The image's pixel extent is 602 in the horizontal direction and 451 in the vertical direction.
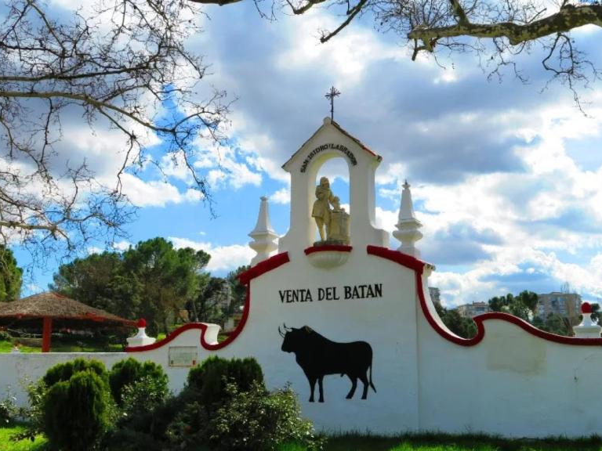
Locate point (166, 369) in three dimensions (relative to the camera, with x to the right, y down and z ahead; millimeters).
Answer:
(-2600, 2790, 12226)

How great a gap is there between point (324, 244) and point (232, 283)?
4457 cm

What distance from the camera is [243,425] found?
24.5 feet

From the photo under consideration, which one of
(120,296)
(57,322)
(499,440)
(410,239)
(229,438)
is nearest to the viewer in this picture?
(229,438)

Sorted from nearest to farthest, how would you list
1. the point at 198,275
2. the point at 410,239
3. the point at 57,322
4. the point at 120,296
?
the point at 410,239 → the point at 57,322 → the point at 120,296 → the point at 198,275

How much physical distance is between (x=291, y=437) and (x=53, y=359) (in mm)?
7540

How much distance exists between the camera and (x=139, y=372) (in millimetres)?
10224

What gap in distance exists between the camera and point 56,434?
8.23 meters

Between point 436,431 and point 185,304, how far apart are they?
133 ft

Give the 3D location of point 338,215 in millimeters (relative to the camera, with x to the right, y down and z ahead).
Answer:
(682, -178, 11331)

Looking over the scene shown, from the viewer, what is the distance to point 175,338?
12.3 metres

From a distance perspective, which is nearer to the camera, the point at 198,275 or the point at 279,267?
the point at 279,267

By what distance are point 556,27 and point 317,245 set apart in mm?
5732

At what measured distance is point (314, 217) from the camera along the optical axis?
11495mm

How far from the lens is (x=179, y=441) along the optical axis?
735 cm

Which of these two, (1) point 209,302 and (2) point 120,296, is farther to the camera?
(1) point 209,302

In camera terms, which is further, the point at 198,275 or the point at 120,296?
the point at 198,275

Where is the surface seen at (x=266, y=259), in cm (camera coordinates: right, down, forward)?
(-67, 66, 1218)

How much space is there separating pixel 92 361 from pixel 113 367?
90 centimetres

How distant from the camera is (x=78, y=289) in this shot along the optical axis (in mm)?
44610

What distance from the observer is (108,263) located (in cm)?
4529

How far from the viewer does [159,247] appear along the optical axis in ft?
152
